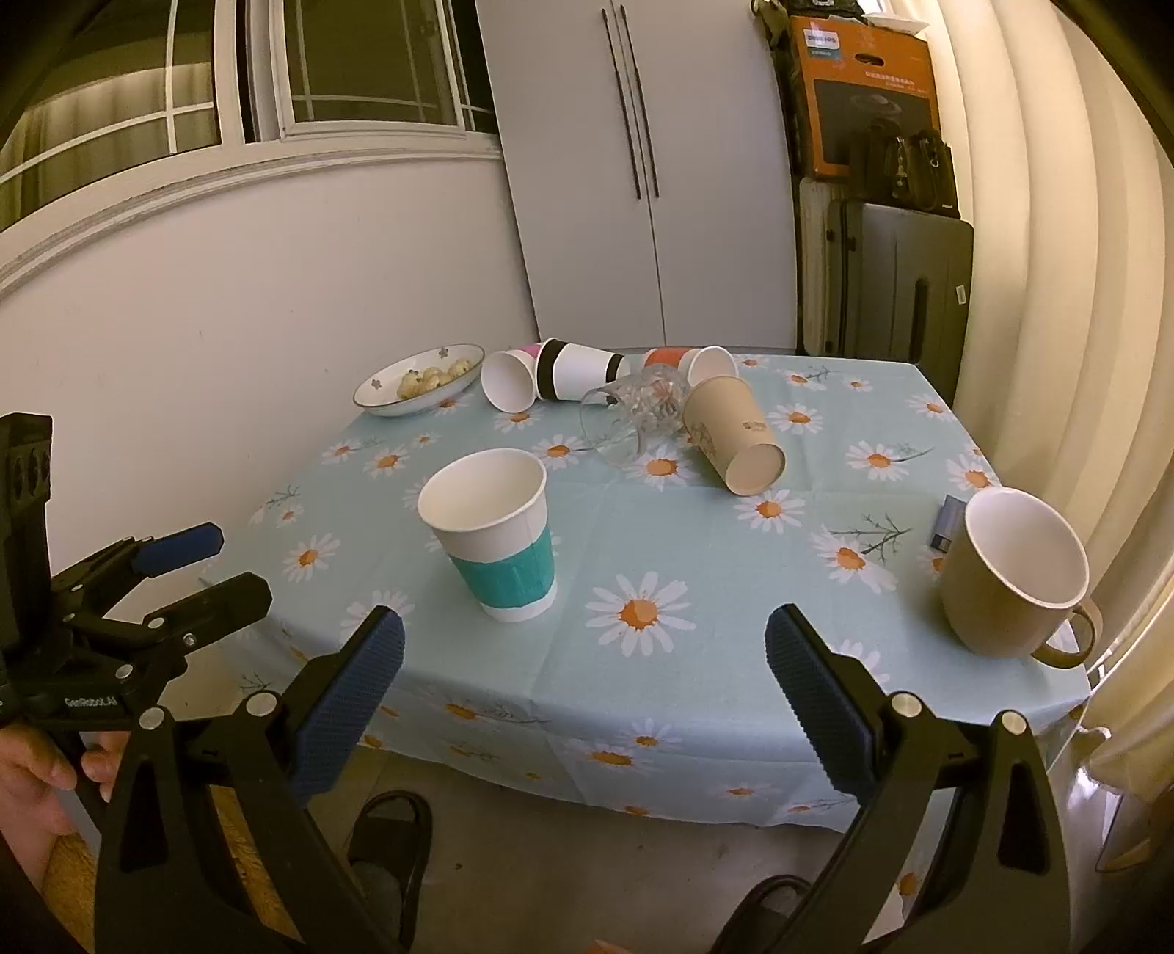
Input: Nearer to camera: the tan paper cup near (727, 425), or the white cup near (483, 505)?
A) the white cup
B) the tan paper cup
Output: A
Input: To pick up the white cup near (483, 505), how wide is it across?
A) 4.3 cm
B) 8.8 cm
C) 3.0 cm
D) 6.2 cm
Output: D
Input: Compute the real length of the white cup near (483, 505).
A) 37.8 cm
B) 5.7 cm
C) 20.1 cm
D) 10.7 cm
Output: D
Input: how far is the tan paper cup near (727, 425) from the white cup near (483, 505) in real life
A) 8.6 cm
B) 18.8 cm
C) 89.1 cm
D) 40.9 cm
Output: B
